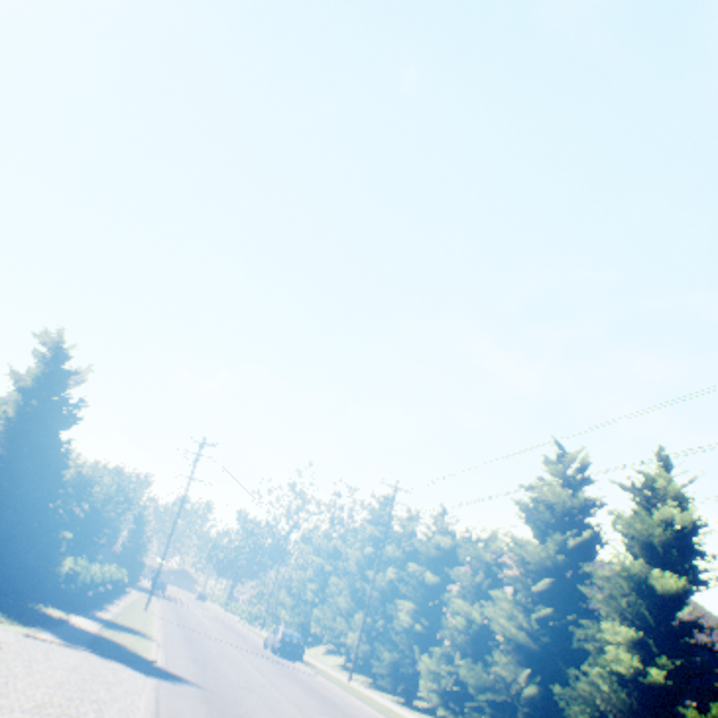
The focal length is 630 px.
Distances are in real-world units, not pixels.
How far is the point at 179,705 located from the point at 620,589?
1401 cm

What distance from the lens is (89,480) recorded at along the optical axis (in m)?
27.2

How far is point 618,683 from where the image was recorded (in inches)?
752

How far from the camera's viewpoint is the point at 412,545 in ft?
131

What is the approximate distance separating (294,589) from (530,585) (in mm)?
42938

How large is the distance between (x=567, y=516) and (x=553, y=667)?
5634 mm

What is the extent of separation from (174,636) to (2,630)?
49.2 ft

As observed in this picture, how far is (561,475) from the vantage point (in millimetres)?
26777

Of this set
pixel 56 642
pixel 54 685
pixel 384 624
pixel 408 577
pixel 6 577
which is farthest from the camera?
pixel 384 624

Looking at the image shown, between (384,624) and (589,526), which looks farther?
(384,624)

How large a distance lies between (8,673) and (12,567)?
33.6 feet

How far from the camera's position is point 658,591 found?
1944cm

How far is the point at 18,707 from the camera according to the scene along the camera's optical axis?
27.5 feet

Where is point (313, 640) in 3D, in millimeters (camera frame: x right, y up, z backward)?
(-4156, -24842, -53421)

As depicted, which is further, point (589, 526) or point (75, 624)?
point (589, 526)

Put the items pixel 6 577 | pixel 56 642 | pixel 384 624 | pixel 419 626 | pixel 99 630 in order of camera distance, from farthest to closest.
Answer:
pixel 384 624
pixel 419 626
pixel 99 630
pixel 6 577
pixel 56 642

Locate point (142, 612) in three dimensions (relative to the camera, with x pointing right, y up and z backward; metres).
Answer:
(-12.86, -15.16, -34.71)

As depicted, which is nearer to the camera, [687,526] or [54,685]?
[54,685]

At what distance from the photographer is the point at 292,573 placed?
211ft

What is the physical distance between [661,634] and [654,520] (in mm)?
3355

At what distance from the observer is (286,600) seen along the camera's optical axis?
59.6 m

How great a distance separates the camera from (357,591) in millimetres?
44338

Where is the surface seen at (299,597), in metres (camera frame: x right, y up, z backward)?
(-5.95, -23.33, -59.27)
